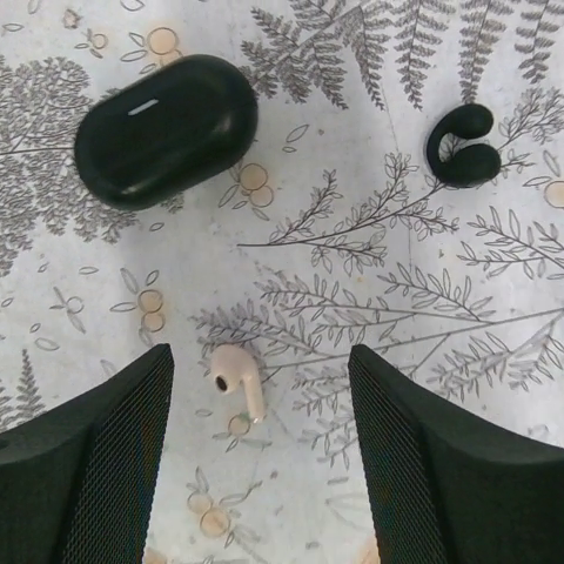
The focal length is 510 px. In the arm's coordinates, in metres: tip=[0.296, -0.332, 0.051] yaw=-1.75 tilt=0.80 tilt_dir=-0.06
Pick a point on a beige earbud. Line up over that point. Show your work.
Beige earbud: pixel (235, 367)
Where the gripper would land: (277, 328)
Error right in the image ≈ -0.016 m
Error up in the image ≈ -0.014 m
Image right, in the arm's axes = (cos(yaw), sin(yaw)) = (cos(-1.75), sin(-1.75)) = (-0.178, -0.984)
Image up, in the arm's axes = (-sin(yaw), cos(yaw)) = (0.984, -0.178)
Move = error right × image right + error up × image up = -0.016 × (-0.178, -0.984) + (-0.014) × (0.984, -0.178) = (-0.011, 0.018) m
New position = tip + move = (0.296, -0.332) + (-0.011, 0.018) = (0.285, -0.314) m
Distance to move = √((-0.011)² + 0.018²) = 0.021 m
Already lined up (within 0.02 m)? 0.021 ≥ 0.02, so no
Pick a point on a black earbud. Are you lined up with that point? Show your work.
Black earbud: pixel (470, 169)
Where the gripper would land: (277, 328)
Error right in the image ≈ 0.064 m
Error up in the image ≈ 0.056 m
Image right, in the arm's axes = (cos(yaw), sin(yaw)) = (cos(-1.75), sin(-1.75)) = (-0.178, -0.984)
Image up, in the arm's axes = (-sin(yaw), cos(yaw)) = (0.984, -0.178)
Move = error right × image right + error up × image up = 0.064 × (-0.178, -0.984) + 0.056 × (0.984, -0.178) = (0.044, -0.073) m
New position = tip + move = (0.296, -0.332) + (0.044, -0.073) = (0.340, -0.405) m
Distance to move = √(0.044² + (-0.073)²) = 0.085 m
Lined up (within 0.02 m)? 0.085 ≥ 0.02, so no
